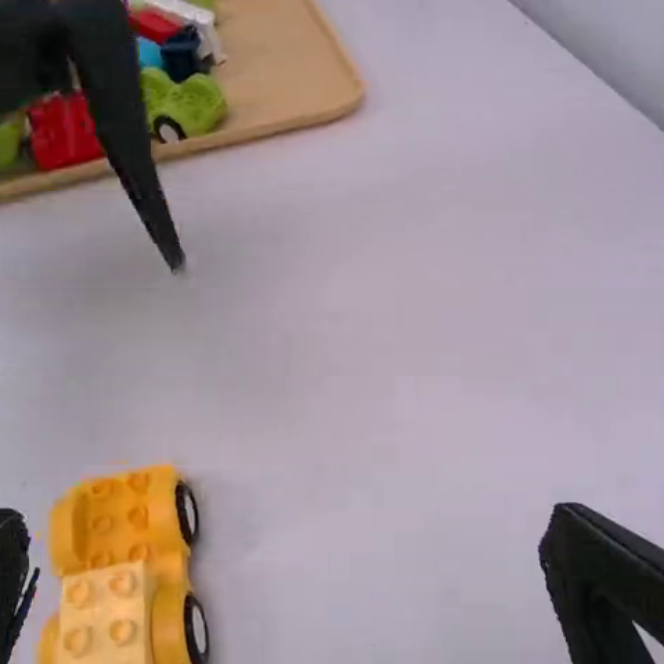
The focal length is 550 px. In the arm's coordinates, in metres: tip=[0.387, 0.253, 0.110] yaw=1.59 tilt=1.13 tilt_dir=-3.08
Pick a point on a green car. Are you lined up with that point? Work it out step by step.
Green car: at (187, 109)
Going straight down, the gripper lands at: (333, 663)
Offset right in the image ≈ -0.087 m
Offset up in the image ≈ 0.366 m
Image right, in the arm's axes = (cos(yaw), sin(yaw)) = (cos(1.59), sin(1.59)) = (-0.019, 1.000)
Image up, in the arm's axes = (-sin(yaw), cos(yaw)) = (-1.000, -0.019)
Move = offset right × image right + offset up × image up = -0.087 × (-0.019, 1.000) + 0.366 × (-1.000, -0.019) = (-0.364, -0.094) m
New position = tip + move = (0.387, 0.253) + (-0.364, -0.094) = (0.023, 0.159) m
Length of the move = √((-0.364)² + (-0.094)²) = 0.376 m
Lined up (within 0.02 m)? 0.376 ≥ 0.02, so no
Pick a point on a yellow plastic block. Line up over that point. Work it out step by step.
Yellow plastic block: at (107, 602)
Going straight down, the gripper lands at: (333, 663)
Offset right in the image ≈ -0.080 m
Offset up in the image ≈ 0.017 m
Image right, in the arm's axes = (cos(yaw), sin(yaw)) = (cos(1.59), sin(1.59)) = (-0.019, 1.000)
Image up, in the arm's axes = (-sin(yaw), cos(yaw)) = (-1.000, -0.019)
Move = offset right × image right + offset up × image up = -0.080 × (-0.019, 1.000) + 0.017 × (-1.000, -0.019) = (-0.015, -0.080) m
New position = tip + move = (0.387, 0.253) + (-0.015, -0.080) = (0.372, 0.173) m
Length of the move = √((-0.015)² + (-0.080)²) = 0.081 m
Already lined up (within 0.02 m)? 0.081 ≥ 0.02, so no
